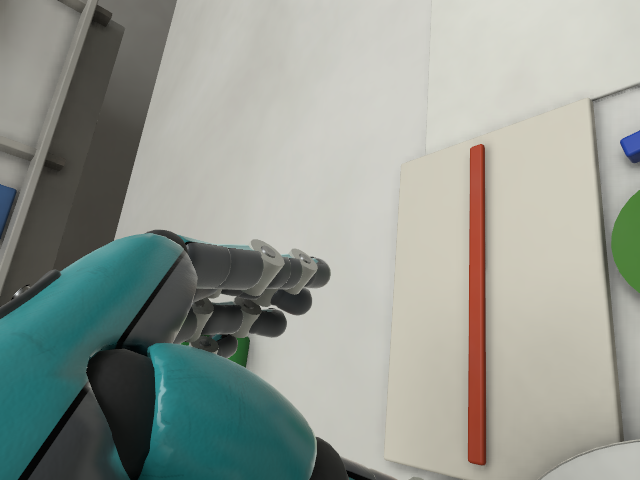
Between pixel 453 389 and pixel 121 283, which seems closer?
pixel 121 283

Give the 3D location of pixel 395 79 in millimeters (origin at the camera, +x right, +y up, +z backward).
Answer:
(69, 147, -416)

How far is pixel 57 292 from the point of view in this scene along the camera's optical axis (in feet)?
0.202

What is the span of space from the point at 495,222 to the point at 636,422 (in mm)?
128

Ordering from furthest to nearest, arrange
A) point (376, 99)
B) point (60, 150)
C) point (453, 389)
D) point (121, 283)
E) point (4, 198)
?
point (60, 150), point (4, 198), point (376, 99), point (453, 389), point (121, 283)

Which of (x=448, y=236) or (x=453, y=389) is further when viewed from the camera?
(x=448, y=236)

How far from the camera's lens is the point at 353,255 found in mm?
390

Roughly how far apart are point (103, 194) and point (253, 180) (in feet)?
5.990

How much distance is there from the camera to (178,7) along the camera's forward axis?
3.709 feet

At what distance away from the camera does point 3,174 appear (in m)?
1.329

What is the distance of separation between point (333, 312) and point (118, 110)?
87.62 inches

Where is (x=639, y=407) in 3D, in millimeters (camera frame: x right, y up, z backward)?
(150, -79, -212)

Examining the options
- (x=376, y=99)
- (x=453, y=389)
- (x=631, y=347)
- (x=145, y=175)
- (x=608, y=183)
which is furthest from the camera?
(x=145, y=175)

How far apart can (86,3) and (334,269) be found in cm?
159.2

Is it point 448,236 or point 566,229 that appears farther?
point 448,236

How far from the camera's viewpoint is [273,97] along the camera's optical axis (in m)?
0.592

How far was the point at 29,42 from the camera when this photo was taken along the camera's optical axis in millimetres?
1434

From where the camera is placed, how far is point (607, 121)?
261 millimetres

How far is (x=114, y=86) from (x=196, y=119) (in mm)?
1754

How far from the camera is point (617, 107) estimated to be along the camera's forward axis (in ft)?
0.851

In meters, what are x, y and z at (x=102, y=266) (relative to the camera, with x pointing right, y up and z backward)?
(-0.033, -0.004, -0.069)

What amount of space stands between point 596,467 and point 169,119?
0.897 metres

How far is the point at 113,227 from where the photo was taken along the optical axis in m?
2.135
